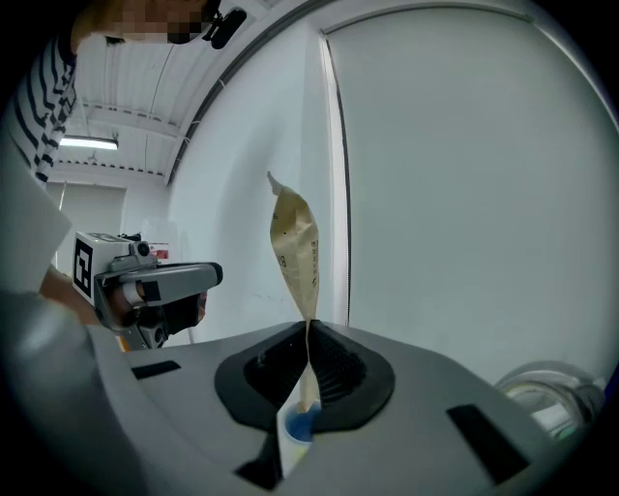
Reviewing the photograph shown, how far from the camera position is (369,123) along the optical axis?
322 mm

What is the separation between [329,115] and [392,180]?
0.933ft

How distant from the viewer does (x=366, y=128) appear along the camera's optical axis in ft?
1.079

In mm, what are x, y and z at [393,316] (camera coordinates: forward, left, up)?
(284, -182, -153)

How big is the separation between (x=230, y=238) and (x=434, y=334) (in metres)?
0.554

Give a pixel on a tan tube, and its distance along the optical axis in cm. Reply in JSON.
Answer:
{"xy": [297, 247], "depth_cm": 9.2}

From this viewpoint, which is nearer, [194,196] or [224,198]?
[224,198]

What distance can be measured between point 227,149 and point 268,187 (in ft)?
1.230

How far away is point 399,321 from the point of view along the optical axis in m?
0.275

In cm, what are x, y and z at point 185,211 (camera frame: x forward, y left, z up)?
(80.5, 86.5, 24.7)

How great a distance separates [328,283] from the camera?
30.1cm

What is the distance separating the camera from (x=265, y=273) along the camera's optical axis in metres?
0.284

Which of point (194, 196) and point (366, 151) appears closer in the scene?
point (366, 151)

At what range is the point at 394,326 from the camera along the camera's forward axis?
11.02 inches

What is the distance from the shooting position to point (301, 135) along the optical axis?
0.800 feet

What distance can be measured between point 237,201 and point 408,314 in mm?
503

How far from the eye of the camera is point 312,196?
10.53 inches

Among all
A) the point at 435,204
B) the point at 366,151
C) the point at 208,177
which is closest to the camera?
the point at 435,204
